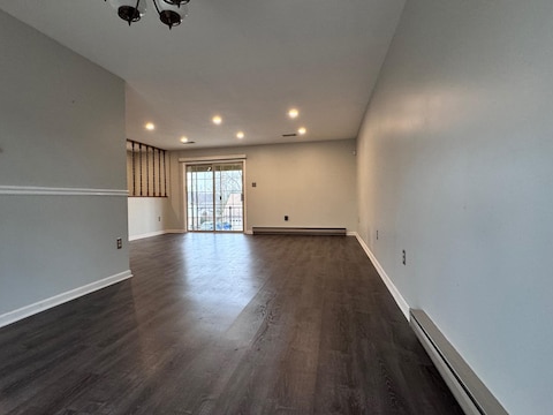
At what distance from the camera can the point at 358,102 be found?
427 cm

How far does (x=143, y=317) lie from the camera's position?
7.06 ft

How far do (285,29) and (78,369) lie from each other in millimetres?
2576

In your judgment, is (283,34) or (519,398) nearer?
(519,398)

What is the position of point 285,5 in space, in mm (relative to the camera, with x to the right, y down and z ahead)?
(51, -1362, 2082)

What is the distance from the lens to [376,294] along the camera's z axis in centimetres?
270

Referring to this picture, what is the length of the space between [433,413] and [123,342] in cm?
160

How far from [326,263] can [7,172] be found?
335cm

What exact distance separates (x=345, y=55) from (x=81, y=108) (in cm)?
246

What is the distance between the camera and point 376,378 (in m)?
1.46

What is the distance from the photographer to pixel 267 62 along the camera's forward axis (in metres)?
2.95

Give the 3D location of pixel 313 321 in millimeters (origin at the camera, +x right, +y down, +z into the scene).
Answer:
(248, 772, 2117)

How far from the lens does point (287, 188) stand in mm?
7360

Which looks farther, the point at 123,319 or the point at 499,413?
the point at 123,319

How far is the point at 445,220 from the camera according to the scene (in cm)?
154

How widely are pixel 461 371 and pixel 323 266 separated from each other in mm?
2540

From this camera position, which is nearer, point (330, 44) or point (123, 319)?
point (123, 319)

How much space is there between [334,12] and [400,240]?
68.7 inches

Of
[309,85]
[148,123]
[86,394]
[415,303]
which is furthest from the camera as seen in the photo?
[148,123]

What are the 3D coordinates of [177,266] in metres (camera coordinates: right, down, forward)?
(-1.26, 0.75, 3.84)

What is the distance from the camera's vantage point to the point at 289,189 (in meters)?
7.35

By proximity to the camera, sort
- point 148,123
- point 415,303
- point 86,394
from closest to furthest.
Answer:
point 86,394 < point 415,303 < point 148,123

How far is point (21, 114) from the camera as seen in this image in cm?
215
